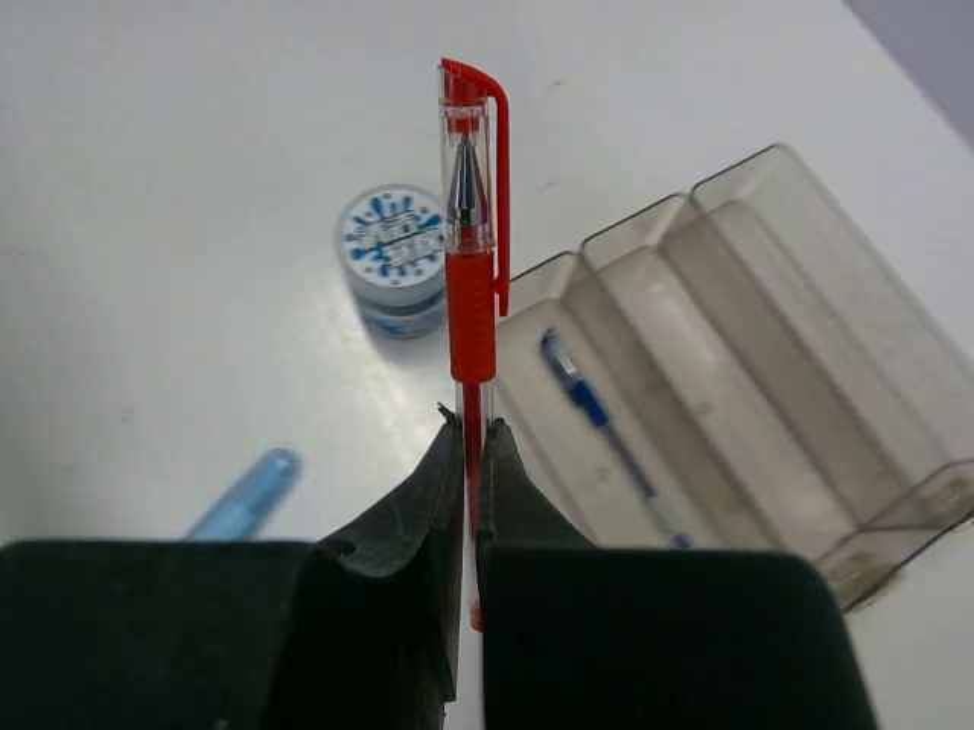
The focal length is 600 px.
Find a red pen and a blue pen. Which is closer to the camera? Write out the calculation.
Red pen: at (467, 87), depth ≈ 10.8 cm
Blue pen: at (238, 516), depth ≈ 31.7 cm
Compare the depths: 10.8 < 31.7
Answer: red pen
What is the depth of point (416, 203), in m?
0.32
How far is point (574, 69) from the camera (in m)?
0.44
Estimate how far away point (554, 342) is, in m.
0.37
